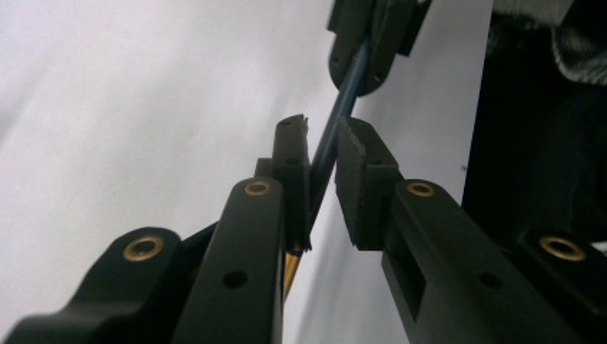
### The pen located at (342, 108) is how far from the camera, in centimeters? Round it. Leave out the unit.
11

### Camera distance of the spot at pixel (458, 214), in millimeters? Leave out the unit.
70

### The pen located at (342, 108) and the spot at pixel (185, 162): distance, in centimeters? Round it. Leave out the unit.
10

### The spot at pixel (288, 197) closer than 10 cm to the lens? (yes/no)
Yes.

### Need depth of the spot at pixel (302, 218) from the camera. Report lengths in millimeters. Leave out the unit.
88

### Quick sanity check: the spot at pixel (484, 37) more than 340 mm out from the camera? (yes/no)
No.

